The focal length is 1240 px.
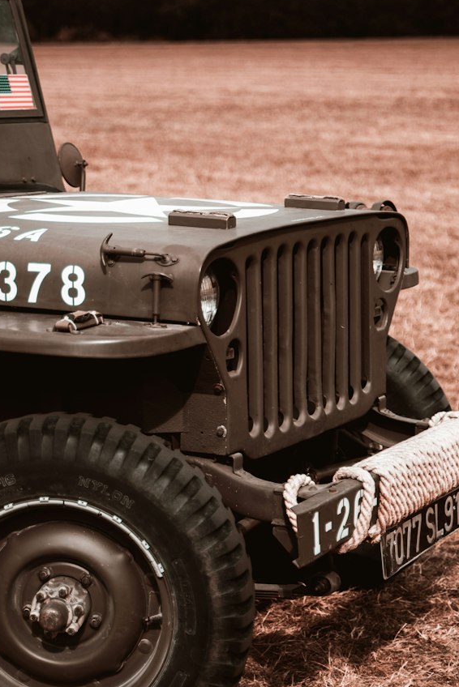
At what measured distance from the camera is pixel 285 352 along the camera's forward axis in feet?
10.9

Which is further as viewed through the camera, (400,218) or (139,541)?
(400,218)

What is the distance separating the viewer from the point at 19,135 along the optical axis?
4518 millimetres

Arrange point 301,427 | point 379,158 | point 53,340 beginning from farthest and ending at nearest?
point 379,158 → point 301,427 → point 53,340

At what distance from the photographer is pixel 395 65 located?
1505 inches

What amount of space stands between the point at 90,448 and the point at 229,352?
0.45 metres

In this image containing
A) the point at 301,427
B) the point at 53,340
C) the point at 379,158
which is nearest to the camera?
the point at 53,340

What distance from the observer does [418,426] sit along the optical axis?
387 cm

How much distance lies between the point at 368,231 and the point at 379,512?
0.88 meters

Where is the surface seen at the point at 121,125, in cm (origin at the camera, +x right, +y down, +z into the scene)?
(-198, -399, 2266)

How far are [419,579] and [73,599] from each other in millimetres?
1635

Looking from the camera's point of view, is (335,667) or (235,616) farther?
(335,667)

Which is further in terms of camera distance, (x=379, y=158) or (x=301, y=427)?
(x=379, y=158)

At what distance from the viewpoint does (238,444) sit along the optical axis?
10.4ft

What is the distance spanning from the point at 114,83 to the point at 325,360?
3032 cm

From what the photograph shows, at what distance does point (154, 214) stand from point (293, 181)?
1202cm

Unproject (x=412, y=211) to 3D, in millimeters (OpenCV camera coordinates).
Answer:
(1931, -1400, 12999)

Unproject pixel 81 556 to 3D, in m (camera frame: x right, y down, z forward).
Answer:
(-0.36, 0.52, 3.04)

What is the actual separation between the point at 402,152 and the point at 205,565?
16329mm

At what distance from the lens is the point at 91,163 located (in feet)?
55.3

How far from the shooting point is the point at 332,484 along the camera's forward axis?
318cm

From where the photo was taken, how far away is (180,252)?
3016 mm

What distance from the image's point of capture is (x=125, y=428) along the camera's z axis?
117 inches
